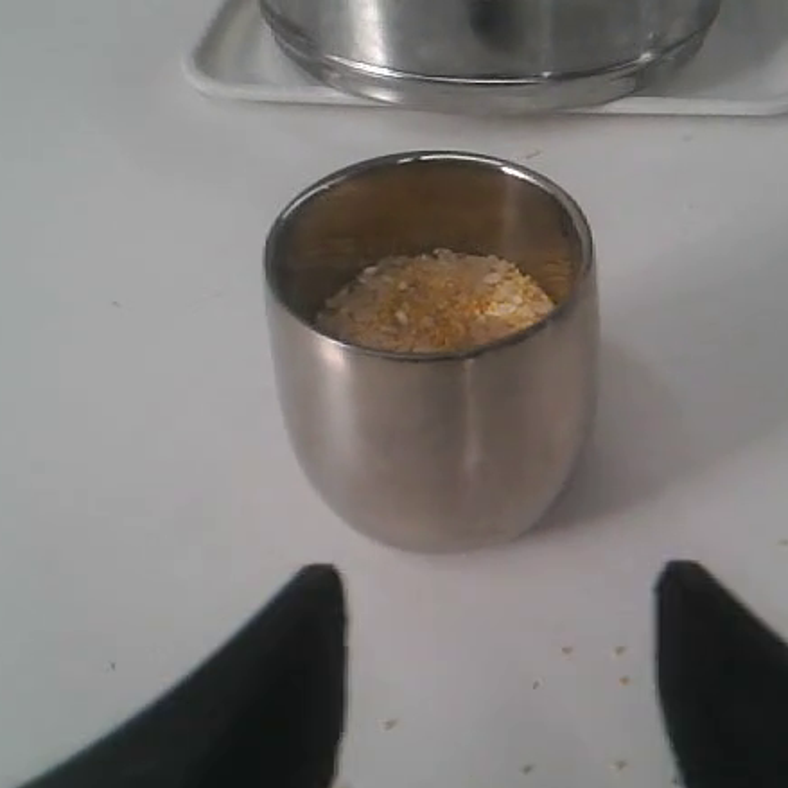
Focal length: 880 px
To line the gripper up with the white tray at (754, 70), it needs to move 11.1cm right.
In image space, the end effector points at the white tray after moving up.
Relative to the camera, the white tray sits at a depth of 37.8cm.
